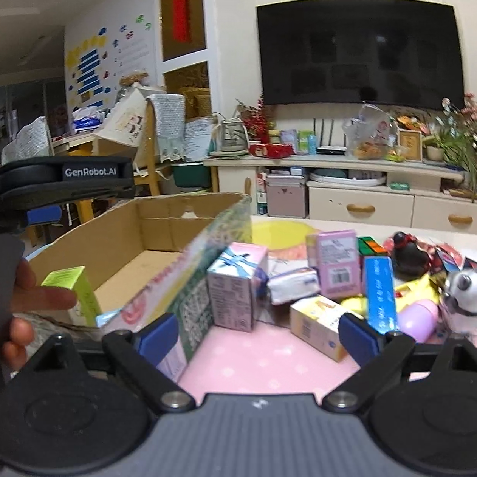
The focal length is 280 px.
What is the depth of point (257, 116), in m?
1.51
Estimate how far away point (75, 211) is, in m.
1.42
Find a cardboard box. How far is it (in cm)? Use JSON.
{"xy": [237, 278], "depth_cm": 25.7}
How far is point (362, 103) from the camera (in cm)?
128.8
